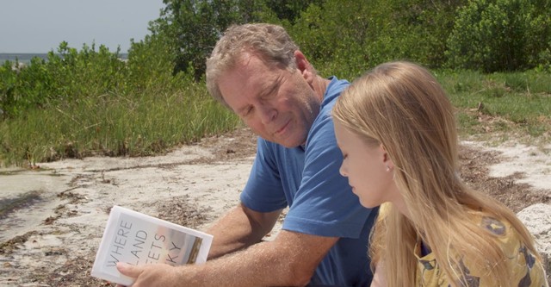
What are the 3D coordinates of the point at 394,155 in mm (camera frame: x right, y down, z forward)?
(284, 29, 2070)

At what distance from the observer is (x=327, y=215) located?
2664 millimetres

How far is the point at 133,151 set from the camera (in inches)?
322

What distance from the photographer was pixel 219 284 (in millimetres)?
2807

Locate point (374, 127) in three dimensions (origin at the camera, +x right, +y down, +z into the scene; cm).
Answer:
(24, -4, 211)

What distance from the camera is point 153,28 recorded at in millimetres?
18938

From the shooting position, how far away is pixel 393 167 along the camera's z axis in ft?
6.99

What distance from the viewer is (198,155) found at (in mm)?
8352

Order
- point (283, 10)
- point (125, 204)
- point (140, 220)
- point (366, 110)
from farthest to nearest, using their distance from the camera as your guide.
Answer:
1. point (283, 10)
2. point (125, 204)
3. point (140, 220)
4. point (366, 110)

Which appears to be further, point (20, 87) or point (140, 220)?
point (20, 87)

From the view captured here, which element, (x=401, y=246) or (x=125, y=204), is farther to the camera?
(x=125, y=204)

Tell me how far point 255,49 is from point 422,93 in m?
0.98

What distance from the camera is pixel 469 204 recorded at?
6.94 ft

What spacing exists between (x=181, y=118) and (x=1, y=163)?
213 cm

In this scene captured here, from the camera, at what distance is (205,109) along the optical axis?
32.6 feet

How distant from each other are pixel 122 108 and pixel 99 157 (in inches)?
45.9

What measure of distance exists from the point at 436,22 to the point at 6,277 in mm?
14213

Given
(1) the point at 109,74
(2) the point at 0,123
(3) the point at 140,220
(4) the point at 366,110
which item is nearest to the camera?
(4) the point at 366,110

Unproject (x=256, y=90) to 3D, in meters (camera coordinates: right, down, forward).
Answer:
(-0.07, -0.18, 2.97)

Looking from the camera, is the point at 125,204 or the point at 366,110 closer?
the point at 366,110

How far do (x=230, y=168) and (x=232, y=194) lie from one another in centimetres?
120

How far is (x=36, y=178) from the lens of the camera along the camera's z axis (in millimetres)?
6914

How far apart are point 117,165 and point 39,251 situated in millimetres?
3100
